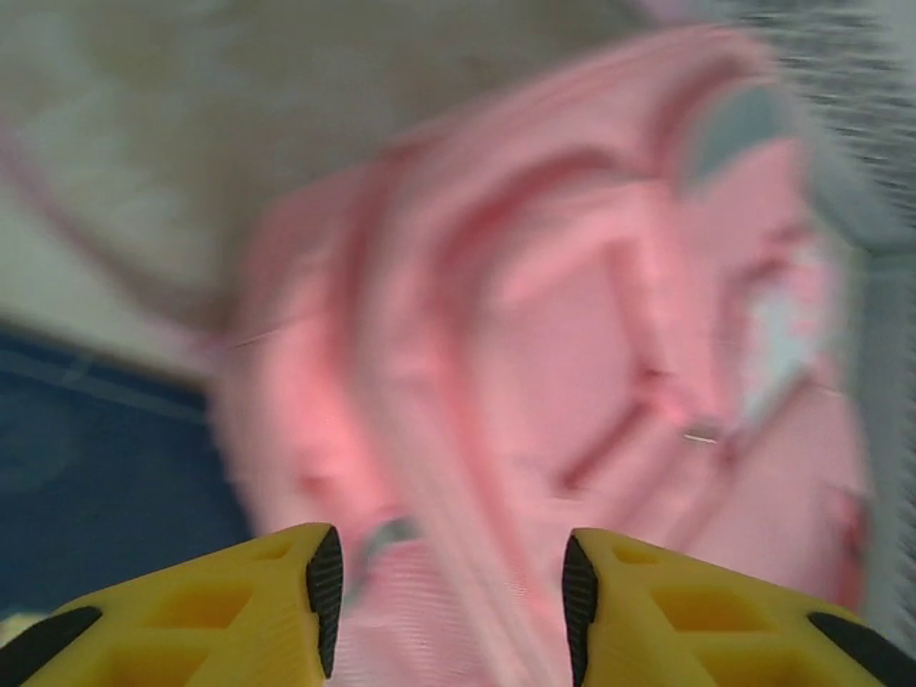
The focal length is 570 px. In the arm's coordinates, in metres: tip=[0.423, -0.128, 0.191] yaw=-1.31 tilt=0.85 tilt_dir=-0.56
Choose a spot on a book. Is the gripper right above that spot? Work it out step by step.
Book: at (86, 485)
Spot straight below the gripper: (187, 461)
Error right in the picture ~ -0.033 m
Error up in the picture ~ -0.007 m
Picture right, in the arm's axes = (cos(yaw), sin(yaw)) = (cos(-1.31), sin(-1.31)) = (0.258, -0.966)
Picture up, in the arm's axes = (-sin(yaw), cos(yaw)) = (0.966, 0.258)
Move = error right * picture right + error up * picture up = -0.033 * (0.258, -0.966) + (-0.007) * (0.966, 0.258) = (-0.015, 0.030) m
Target = tip + move = (0.423, -0.128) + (-0.015, 0.030) = (0.408, -0.098) m
Length of the move = sqrt((-0.015)**2 + 0.030**2) = 0.034 m
Lined up (within 0.02 m)? 0.034 >= 0.02, so no
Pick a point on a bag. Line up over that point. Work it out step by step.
Bag: at (601, 329)
Spot straight below the gripper: (187, 461)
Error right in the picture ~ 0.117 m
Error up in the picture ~ 0.052 m
Picture right, in the arm's axes = (cos(yaw), sin(yaw)) = (cos(-1.31), sin(-1.31)) = (0.258, -0.966)
Picture up, in the arm's axes = (-sin(yaw), cos(yaw)) = (0.966, 0.258)
Move = error right * picture right + error up * picture up = 0.117 * (0.258, -0.966) + 0.052 * (0.966, 0.258) = (0.080, -0.100) m
Target = tip + move = (0.423, -0.128) + (0.080, -0.100) = (0.503, -0.228) m
Length of the move = sqrt(0.080**2 + (-0.100)**2) = 0.128 m
Lined up before moving (within 0.02 m)? 0.128 >= 0.02, so no
